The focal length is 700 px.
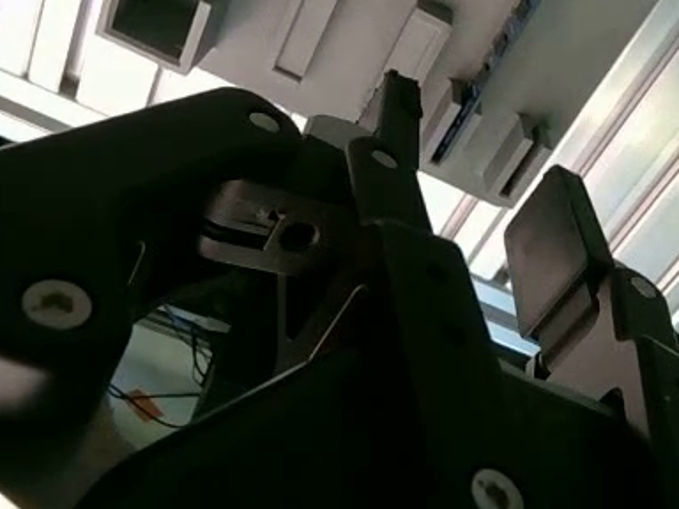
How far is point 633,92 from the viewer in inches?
12.03

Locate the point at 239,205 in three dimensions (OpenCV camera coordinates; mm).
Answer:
(-14, -7, 106)

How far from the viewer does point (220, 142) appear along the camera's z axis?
104mm

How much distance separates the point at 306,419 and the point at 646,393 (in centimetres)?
4.7

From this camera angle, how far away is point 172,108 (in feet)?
0.35

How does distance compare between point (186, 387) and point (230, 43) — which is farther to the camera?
point (186, 387)

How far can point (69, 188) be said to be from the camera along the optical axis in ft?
0.28

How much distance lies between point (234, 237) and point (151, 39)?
204 mm

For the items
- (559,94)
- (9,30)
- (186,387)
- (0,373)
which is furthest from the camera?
(186,387)

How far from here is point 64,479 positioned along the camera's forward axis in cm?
7.1

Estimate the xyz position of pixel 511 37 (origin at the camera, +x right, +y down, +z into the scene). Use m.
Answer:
(0.073, -0.092, 0.287)

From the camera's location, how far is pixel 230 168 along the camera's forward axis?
0.10m

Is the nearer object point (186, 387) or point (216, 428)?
point (216, 428)

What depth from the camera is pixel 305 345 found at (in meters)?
0.10

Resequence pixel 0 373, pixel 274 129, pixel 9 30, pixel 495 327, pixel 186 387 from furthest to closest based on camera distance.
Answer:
pixel 186 387
pixel 495 327
pixel 9 30
pixel 274 129
pixel 0 373

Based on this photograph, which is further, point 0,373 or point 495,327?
point 495,327

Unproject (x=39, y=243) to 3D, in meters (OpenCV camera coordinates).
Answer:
(-0.032, -0.001, 0.079)

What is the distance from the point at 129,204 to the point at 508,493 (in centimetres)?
5.5

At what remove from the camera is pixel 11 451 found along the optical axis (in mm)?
72

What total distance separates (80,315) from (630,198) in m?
0.32

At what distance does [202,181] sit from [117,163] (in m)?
0.01

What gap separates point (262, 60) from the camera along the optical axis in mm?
315

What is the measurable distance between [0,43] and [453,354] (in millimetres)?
327
